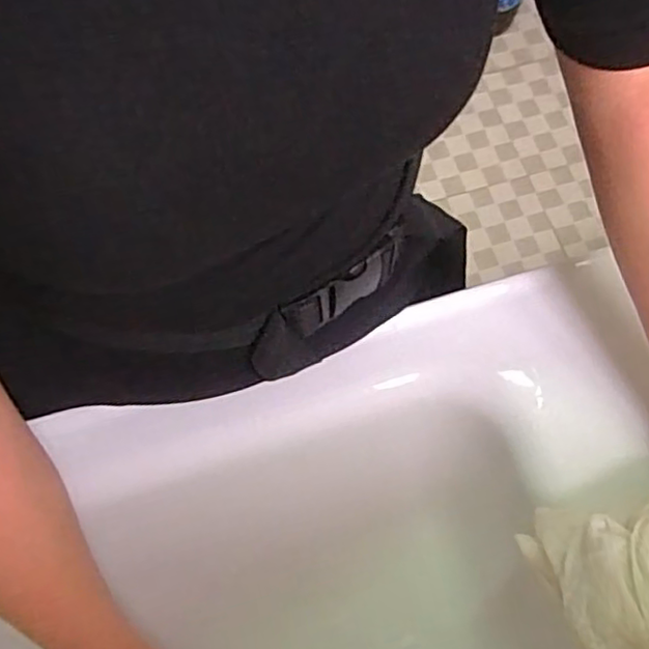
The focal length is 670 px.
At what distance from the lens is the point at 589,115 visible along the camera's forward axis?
36.4 cm

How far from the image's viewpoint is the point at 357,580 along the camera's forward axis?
510 mm

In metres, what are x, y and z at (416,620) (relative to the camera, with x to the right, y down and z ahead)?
(0.071, 0.226, 0.480)

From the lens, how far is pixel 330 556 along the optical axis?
0.53 meters

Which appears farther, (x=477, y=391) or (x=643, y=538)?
(x=477, y=391)

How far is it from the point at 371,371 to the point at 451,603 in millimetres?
187

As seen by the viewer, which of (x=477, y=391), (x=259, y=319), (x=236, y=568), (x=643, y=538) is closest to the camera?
(x=643, y=538)

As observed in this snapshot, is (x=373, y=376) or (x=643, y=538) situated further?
(x=373, y=376)

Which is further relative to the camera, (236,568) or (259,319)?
(236,568)

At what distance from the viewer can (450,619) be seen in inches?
18.45

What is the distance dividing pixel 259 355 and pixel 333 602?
0.23 m

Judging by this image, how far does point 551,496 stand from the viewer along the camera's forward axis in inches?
17.56

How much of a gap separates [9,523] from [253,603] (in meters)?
0.23

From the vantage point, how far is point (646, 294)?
0.38 m

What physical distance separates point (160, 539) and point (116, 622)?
0.390 ft

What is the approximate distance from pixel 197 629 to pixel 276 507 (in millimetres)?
115

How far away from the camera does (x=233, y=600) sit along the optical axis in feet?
1.75

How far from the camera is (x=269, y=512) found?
55.0cm

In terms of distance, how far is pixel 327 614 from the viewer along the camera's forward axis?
1.673 ft

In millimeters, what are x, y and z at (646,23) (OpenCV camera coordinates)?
(153, -140, 316)

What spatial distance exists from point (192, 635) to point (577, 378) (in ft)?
1.20

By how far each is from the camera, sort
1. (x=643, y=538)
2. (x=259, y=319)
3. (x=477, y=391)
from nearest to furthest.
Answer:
(x=643, y=538)
(x=259, y=319)
(x=477, y=391)

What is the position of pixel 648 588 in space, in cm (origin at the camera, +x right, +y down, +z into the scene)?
(16.4, 13.4, 30.6)
